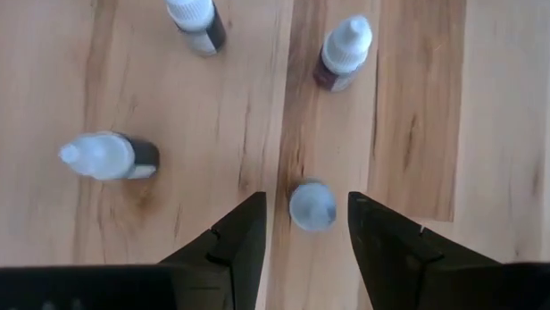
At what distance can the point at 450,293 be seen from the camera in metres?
0.050

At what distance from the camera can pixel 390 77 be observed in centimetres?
14.4

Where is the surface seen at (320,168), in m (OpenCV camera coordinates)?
(0.023, 0.007, 0.141)

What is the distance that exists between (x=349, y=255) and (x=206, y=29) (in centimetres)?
12.1

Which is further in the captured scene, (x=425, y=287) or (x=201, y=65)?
(x=201, y=65)

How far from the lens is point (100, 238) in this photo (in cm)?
13.8

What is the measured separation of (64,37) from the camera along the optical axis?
14.3 cm

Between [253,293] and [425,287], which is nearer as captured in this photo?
[425,287]

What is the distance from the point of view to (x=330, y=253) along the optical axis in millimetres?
139

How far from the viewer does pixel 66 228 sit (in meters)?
0.138

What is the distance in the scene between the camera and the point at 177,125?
0.462 feet

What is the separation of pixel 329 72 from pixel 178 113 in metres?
0.075

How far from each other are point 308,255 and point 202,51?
4.33 inches

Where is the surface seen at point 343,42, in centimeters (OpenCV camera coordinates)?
(2.4, -4.0, 10.1)

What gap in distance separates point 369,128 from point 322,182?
36mm

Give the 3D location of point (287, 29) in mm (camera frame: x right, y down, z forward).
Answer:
(7, -63, 144)

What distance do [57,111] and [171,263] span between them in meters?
0.127

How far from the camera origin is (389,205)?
0.461 ft

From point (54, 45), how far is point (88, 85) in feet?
0.087

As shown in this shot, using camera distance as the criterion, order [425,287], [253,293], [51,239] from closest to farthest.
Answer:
[425,287]
[253,293]
[51,239]

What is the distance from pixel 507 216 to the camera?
141 mm

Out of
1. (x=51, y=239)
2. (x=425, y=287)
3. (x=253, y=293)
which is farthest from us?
(x=51, y=239)

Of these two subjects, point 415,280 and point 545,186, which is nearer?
point 415,280
